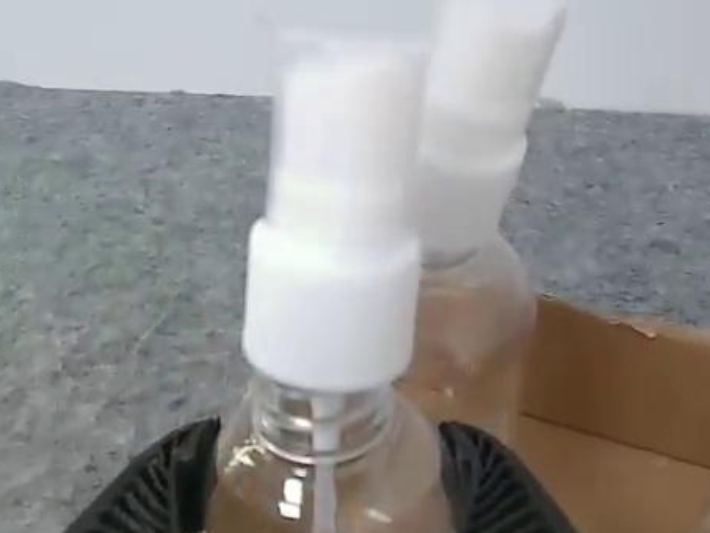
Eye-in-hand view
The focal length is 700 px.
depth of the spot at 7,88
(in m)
0.413

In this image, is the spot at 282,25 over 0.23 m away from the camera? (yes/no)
Yes.

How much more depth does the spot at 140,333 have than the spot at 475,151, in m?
0.156

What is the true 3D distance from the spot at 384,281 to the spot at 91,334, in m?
0.207

